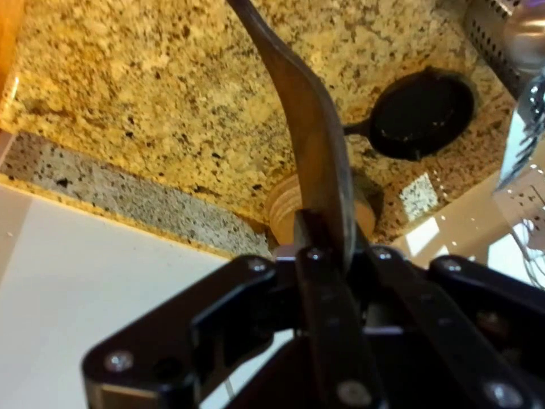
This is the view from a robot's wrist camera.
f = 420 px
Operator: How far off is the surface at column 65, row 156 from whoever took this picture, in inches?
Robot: Approximately 25.7 inches.
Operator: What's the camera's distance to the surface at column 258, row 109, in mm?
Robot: Somewhere near 646 millimeters.
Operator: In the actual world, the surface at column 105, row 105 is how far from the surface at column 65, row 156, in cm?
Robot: Roughly 11.4 centimeters in a straight line.
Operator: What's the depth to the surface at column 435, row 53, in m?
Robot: Roughly 0.600 meters from the viewpoint.
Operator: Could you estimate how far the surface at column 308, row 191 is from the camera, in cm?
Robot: It's 16.7 centimeters away.
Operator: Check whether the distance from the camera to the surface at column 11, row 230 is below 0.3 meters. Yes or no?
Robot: no
